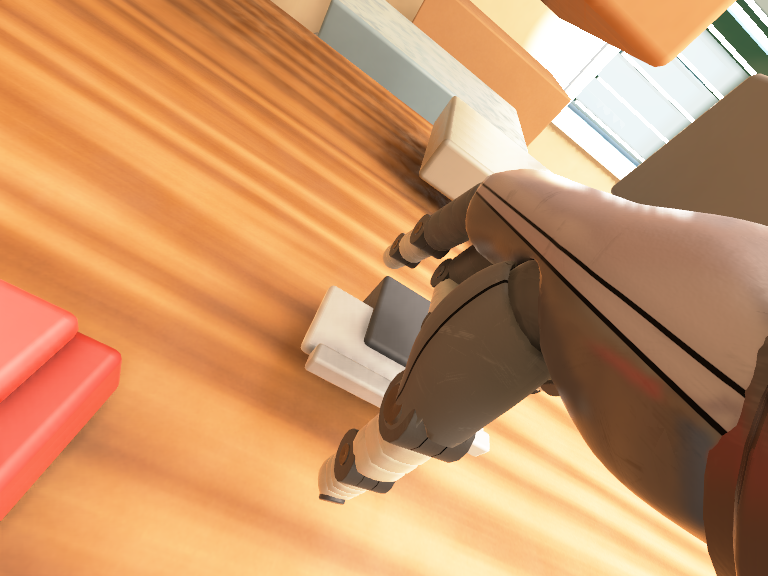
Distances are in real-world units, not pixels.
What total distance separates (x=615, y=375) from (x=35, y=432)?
0.15 meters

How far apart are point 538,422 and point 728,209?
31.3cm

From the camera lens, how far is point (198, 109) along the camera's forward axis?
0.30 metres

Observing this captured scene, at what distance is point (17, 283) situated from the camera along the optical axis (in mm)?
159

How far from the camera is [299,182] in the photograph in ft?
1.03

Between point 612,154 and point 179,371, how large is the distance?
277.7cm

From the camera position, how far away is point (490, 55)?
143.9 cm

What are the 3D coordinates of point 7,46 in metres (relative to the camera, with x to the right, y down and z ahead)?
(-0.245, -0.157, 0.231)

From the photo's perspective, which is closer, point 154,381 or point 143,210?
point 154,381

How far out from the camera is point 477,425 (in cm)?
8.6

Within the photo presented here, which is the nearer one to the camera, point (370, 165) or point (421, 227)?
point (421, 227)

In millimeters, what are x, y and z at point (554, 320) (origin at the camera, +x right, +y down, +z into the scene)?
(30, 6, 62)

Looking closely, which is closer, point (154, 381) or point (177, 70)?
point (154, 381)

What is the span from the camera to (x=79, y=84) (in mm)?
244

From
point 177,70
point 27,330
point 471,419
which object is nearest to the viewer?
point 471,419

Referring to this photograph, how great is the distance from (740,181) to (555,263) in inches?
18.87

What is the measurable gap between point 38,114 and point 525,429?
0.40 meters

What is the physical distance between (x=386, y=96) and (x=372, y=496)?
0.56m

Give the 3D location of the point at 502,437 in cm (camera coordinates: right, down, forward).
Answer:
(8.9, 11.2, 26.5)

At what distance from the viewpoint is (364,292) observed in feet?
0.91

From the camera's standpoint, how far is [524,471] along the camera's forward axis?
25.7cm

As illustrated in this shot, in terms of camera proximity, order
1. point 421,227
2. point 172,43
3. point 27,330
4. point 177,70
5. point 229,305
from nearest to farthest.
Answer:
point 27,330
point 421,227
point 229,305
point 177,70
point 172,43

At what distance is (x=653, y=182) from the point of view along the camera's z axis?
1.593ft
